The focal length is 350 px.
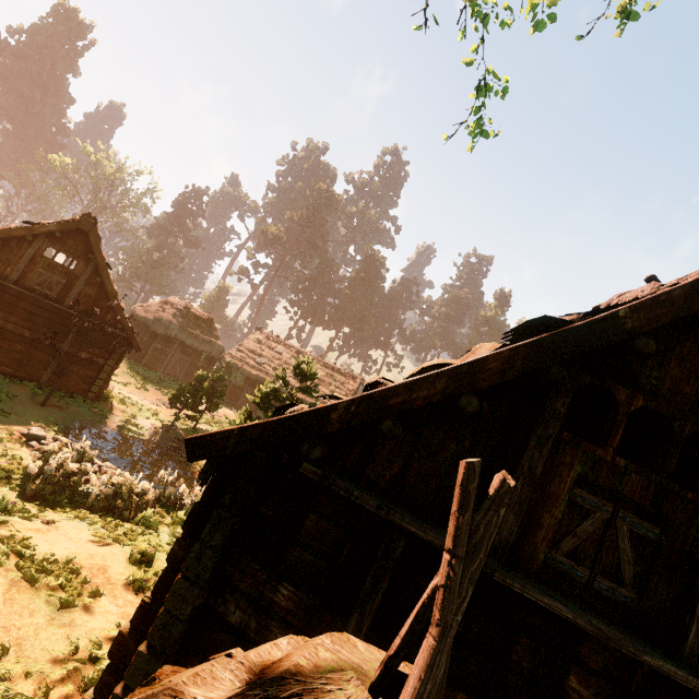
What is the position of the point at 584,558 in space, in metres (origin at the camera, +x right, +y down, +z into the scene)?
(2.66, 2.36, 3.95)

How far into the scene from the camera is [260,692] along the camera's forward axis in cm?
120

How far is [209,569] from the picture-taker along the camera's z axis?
361 cm

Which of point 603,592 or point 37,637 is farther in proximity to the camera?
point 37,637

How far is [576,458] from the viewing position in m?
4.12

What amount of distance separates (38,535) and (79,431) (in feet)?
32.7

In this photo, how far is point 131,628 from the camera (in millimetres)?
3883

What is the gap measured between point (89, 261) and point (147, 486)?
501 inches

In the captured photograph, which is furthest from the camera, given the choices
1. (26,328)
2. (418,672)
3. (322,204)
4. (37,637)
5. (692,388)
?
(322,204)

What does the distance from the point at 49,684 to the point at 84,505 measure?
22.0ft

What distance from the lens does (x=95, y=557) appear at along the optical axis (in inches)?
254

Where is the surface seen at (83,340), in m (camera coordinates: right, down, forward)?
(-12.16, -0.42, 15.98)

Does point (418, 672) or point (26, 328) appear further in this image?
point (26, 328)

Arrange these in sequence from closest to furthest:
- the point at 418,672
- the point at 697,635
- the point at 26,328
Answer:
the point at 418,672, the point at 697,635, the point at 26,328

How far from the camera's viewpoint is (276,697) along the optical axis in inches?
46.9

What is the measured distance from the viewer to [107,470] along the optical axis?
11.3 m

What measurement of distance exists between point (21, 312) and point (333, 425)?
1855cm

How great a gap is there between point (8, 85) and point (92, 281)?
7376cm

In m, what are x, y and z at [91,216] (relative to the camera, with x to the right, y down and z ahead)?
(-11.82, -6.07, 16.00)

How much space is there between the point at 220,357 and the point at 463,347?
46.4 m

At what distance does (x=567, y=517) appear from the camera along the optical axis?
405 centimetres

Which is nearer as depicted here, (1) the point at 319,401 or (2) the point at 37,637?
(2) the point at 37,637

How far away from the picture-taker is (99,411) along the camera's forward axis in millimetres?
16844
